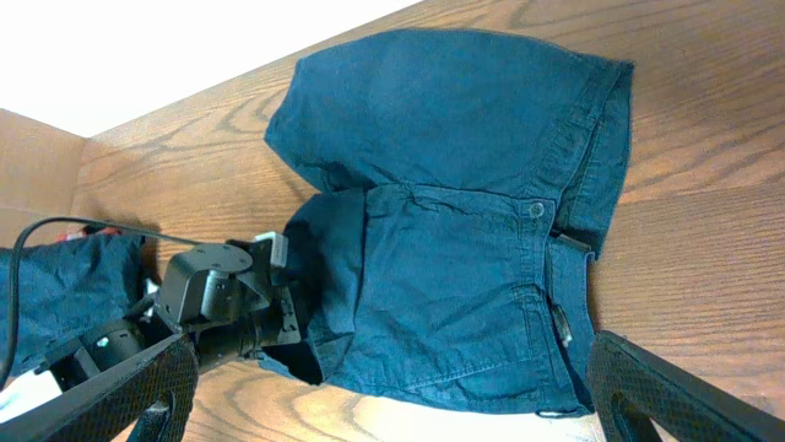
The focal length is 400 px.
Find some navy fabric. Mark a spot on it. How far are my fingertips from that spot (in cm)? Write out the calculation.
Where the fingertips would meet: pixel (387, 365), depth ≈ 9.5 cm
Navy fabric: pixel (454, 129), depth ≈ 49.5 cm
Forward = object depth - fingertip depth = 49.5 - 9.5 = 40.0 cm
Right of the fingertips ≈ 8.2 cm
Down from the fingertips ≈ -14.6 cm
Distance = sqrt(forward^2 + right^2 + down^2) = sqrt(40.0^2 + 8.2^2 + (-14.6)^2) = 43.4 cm
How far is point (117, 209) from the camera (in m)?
0.850
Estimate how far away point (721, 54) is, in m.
0.399
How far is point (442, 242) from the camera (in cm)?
46.9
